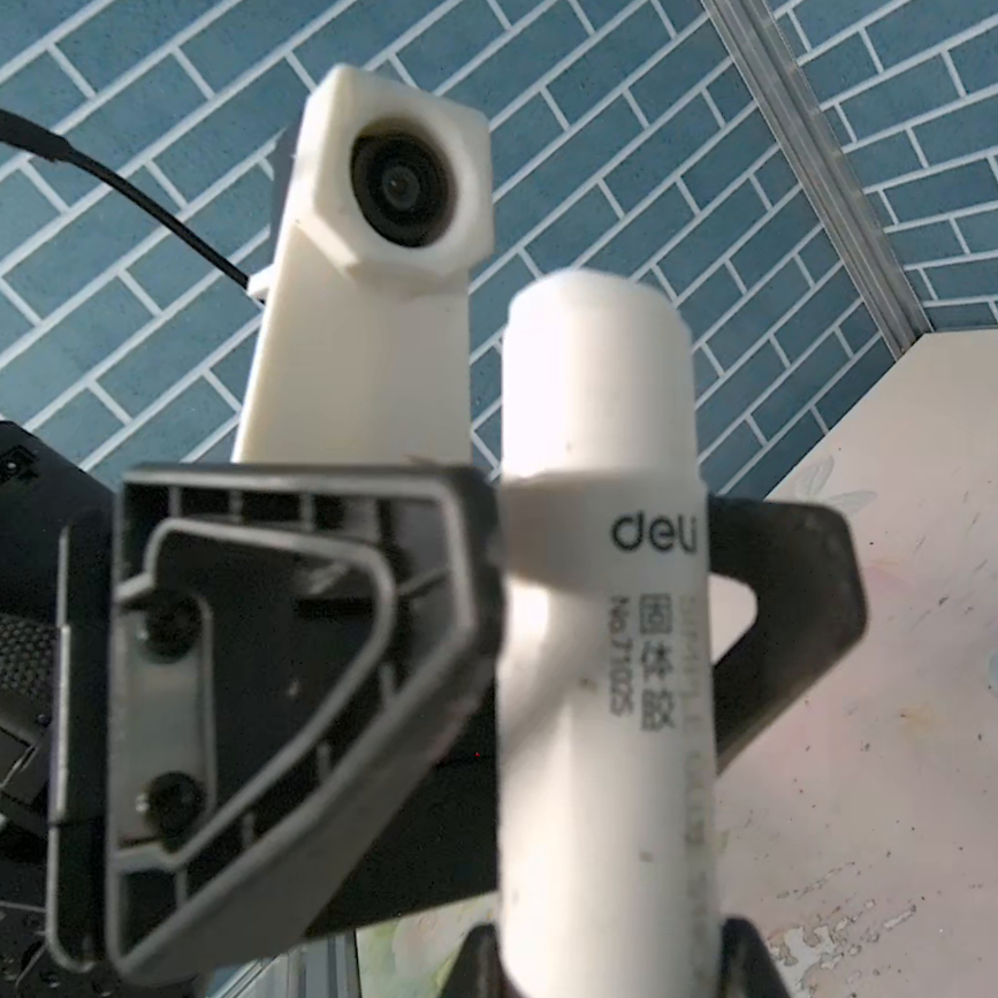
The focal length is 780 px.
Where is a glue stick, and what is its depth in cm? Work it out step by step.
Location: (596, 690)
Edge pixels: (500, 722), (714, 722)
Size in the image = 714 - 500 = 214 px
Actual size ≈ 2.3 cm
Depth = focal length * actual size / size in the image = 780 * 2.3 / 214 = 8.4 cm
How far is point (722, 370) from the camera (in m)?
0.74
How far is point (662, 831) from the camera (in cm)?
7.8
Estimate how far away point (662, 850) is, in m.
0.08
